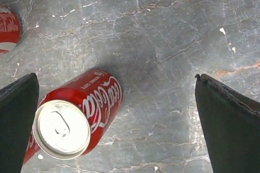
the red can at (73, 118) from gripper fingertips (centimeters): 10.1
